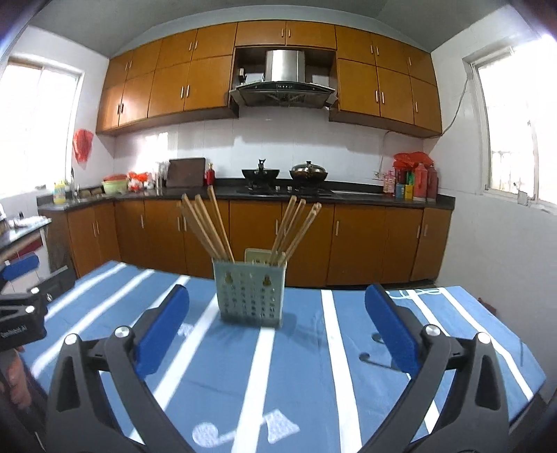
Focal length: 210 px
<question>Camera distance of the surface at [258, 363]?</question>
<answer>0.30 m.</answer>
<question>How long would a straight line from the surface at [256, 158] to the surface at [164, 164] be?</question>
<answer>0.96 m.</answer>
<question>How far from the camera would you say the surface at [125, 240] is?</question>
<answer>1.60 m.</answer>
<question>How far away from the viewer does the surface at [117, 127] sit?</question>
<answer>1.56 m.</answer>
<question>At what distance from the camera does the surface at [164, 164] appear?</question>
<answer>1.90 m.</answer>
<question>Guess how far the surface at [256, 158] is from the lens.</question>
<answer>1.97 m.</answer>
